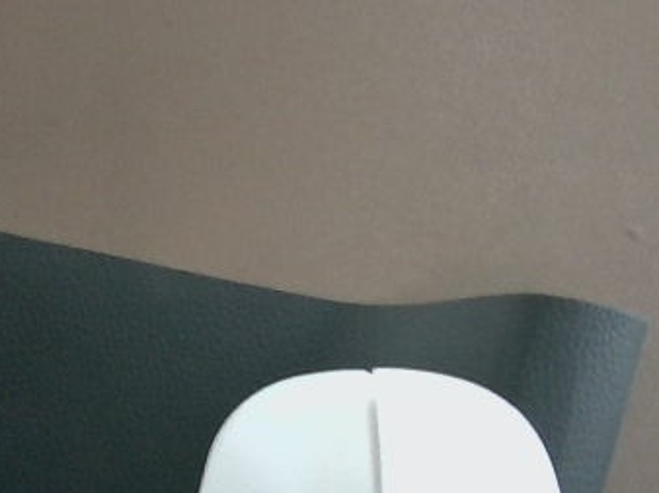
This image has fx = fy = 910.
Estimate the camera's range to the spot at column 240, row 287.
Around 21.5 centimeters.
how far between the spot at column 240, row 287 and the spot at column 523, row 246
Around 6.9 centimeters.
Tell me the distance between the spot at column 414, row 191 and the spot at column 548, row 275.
Around 3.8 centimeters.
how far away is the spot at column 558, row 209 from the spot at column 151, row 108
Around 10.5 centimeters.
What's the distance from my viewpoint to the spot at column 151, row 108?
Around 23.2 centimeters.
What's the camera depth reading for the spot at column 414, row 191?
Around 22.6 centimeters.
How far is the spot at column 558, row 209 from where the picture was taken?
Around 22.6 centimeters.
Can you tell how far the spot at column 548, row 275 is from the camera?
Around 22.0 centimeters.
